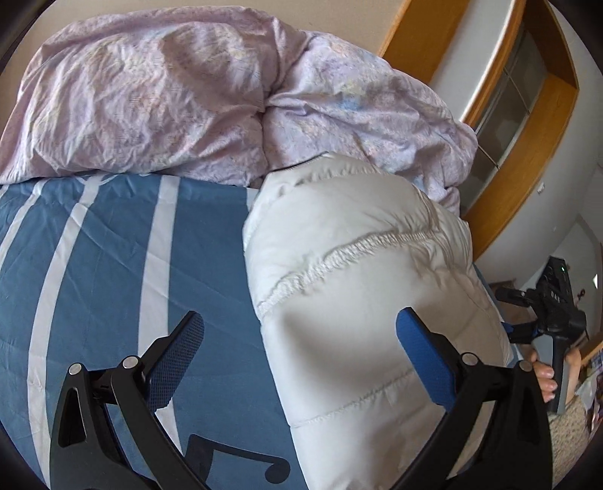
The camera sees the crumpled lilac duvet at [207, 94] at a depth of 0.262 m.
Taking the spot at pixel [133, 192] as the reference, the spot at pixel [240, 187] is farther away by 0.077 m.
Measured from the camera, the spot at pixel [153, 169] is 0.274 m away.
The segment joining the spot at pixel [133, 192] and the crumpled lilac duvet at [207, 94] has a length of 0.174 m.
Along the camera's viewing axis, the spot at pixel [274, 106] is 0.352 m out.
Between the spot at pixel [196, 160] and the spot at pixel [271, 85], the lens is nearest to the spot at pixel [196, 160].
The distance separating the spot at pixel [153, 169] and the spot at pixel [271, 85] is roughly 0.240 m.
